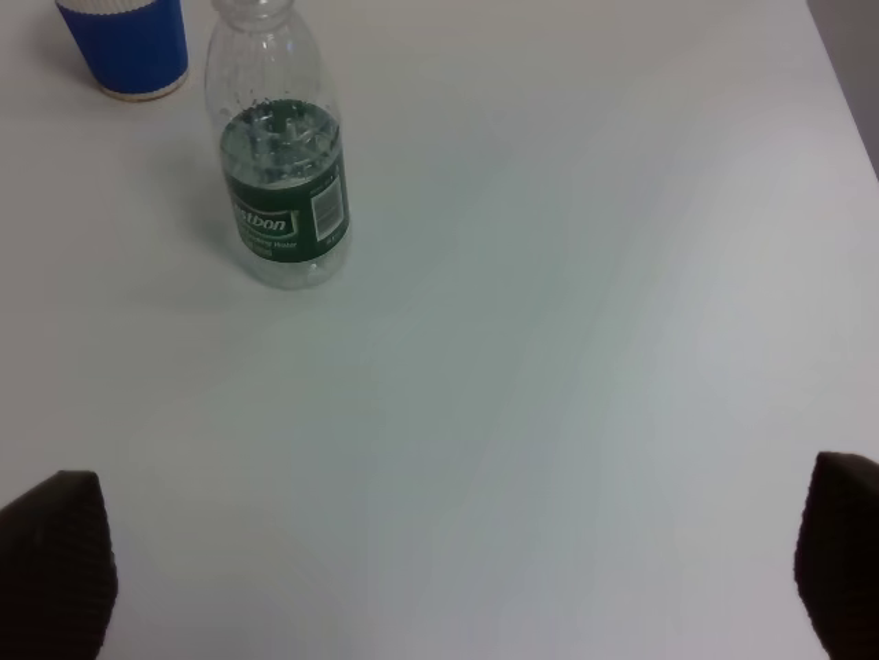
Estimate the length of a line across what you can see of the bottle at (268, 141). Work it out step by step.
Actual size ≈ 5.6 cm
Opposite edges: (220, 152), (339, 125)
Apparent size = √((339 - 220)² + (152 - 125)²) = 122 px
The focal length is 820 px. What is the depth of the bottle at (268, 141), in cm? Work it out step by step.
Distance from the camera = focal length × actual size / apparent size = 820 × 5.6 / 122 = 37.6 cm
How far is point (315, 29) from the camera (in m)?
0.59
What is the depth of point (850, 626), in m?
0.11
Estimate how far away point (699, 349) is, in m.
0.43
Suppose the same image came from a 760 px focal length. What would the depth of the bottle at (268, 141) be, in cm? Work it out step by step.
Distance from the camera = focal length × actual size / apparent size = 760 × 5.6 / 122 = 34.9 cm
